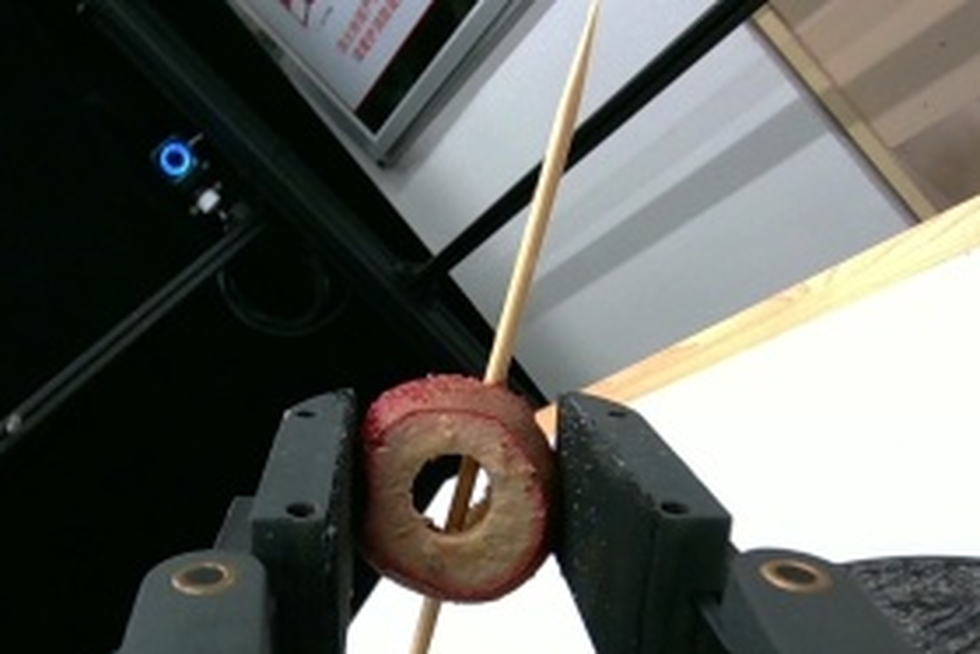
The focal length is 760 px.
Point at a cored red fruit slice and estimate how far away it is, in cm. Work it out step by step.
Pixel: (442, 414)
Endpoints: (460, 379), (460, 599)
Apparent size = 599 - 379 = 220 px
Real size ≈ 3.2 cm
Distance from the camera = focal length * real size / apparent size = 760 * 3.2 / 220 = 11.1 cm
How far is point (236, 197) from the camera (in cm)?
161.6
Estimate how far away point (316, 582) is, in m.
0.077
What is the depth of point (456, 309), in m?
1.688
